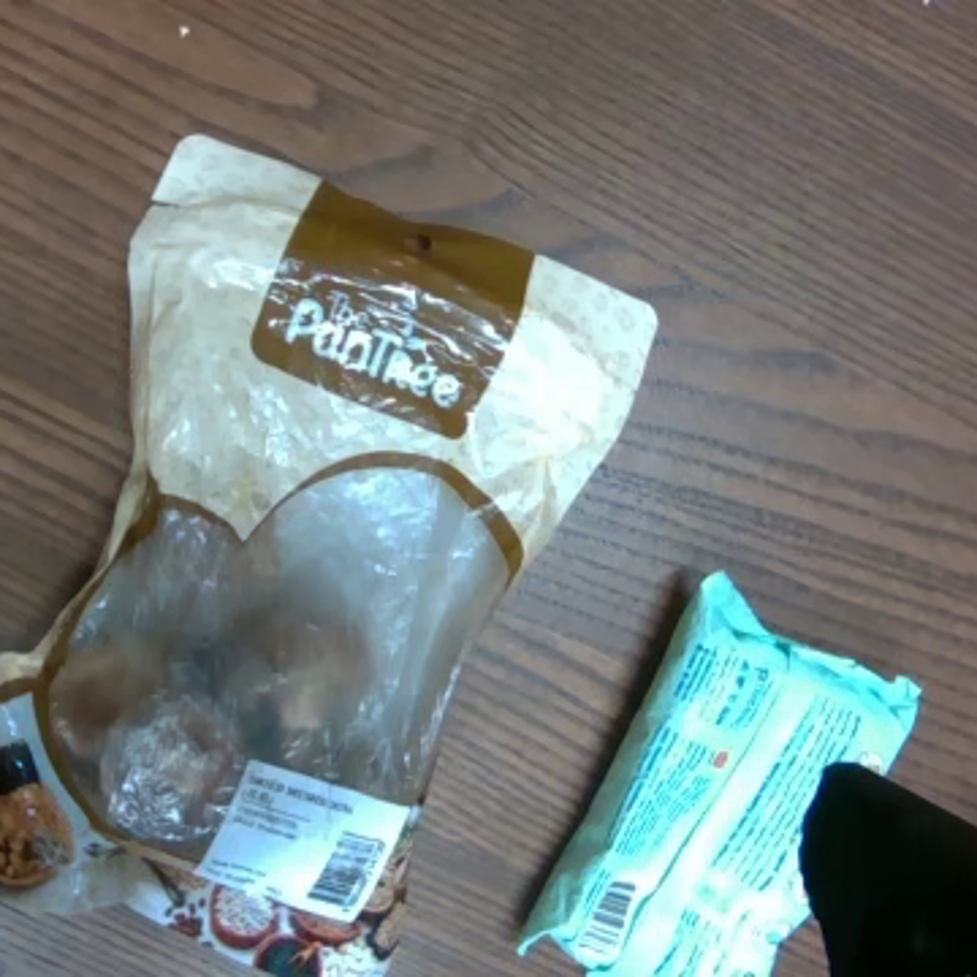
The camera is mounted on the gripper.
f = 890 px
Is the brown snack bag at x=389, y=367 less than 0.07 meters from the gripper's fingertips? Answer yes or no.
No
